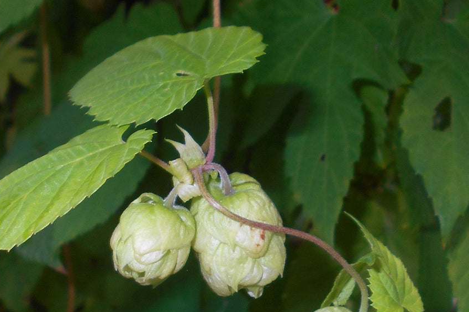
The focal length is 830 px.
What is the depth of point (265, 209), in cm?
19.1
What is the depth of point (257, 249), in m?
0.19
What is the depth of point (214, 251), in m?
0.19
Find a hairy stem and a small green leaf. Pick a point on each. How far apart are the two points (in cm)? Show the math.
Hairy stem: pixel (292, 233), depth ~ 18.6 cm
Small green leaf: pixel (36, 199), depth ~ 18.5 cm
Gap across the image ~ 5.8 cm
Depth gap = 18.6 - 18.5 = 0.1 cm
Total distance = sqrt(gap across the image**2 + depth gap**2) = sqrt(5.8**2 + 0.1**2) = 5.8 cm
